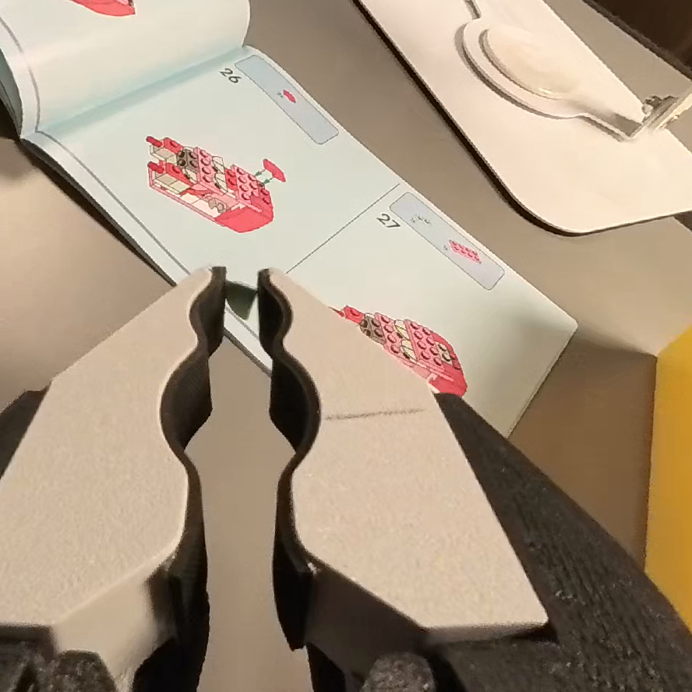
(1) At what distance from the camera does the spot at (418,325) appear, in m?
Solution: 0.242 meters.
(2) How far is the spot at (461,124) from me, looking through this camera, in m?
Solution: 0.323 meters.
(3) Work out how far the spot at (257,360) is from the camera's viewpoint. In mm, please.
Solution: 203 millimeters.
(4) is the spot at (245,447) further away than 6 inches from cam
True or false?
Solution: True.
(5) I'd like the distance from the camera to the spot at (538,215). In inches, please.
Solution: 12.1 inches.
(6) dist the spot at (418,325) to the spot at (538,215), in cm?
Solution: 10.4 centimeters.
